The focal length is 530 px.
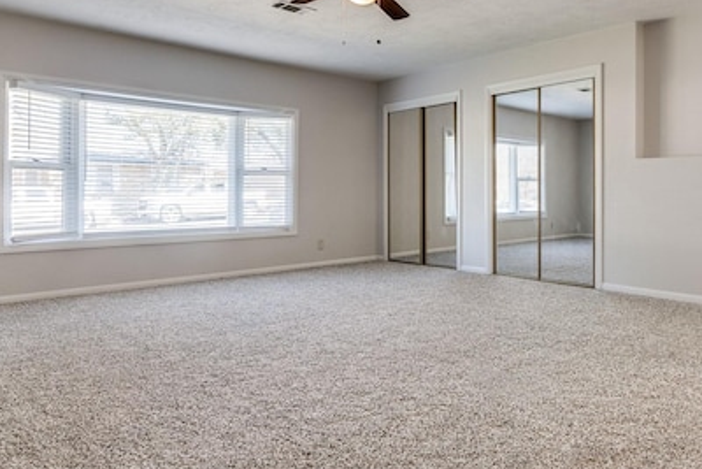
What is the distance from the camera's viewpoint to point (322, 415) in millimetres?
2259

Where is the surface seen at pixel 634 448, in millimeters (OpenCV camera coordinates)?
(1012, 764, 1815)

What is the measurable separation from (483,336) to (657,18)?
10.6 feet

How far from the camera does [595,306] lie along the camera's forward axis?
4.07m

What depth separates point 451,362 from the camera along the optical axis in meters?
2.86

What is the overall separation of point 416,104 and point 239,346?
166 inches

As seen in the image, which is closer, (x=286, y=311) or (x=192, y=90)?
(x=286, y=311)

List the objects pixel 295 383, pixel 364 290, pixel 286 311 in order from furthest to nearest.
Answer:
pixel 364 290
pixel 286 311
pixel 295 383

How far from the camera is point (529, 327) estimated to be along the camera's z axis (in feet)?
11.5

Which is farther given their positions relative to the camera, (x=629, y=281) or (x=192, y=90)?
(x=192, y=90)

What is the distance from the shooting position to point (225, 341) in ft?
11.4

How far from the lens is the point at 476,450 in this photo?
1.88 meters

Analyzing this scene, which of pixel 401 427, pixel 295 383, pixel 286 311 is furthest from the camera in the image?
pixel 286 311

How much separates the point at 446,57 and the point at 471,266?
2375mm

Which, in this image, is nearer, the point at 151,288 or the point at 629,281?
the point at 629,281

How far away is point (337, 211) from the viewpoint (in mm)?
6896

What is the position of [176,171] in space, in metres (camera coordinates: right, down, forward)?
(-1.77, -0.66, 5.78)

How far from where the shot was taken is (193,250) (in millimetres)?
5871

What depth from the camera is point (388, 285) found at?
5270 millimetres

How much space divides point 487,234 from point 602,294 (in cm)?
155

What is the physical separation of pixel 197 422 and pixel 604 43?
4.50m

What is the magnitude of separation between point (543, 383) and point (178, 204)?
4387 mm

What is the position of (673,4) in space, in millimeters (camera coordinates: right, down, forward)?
(2590, -1850, 3901)
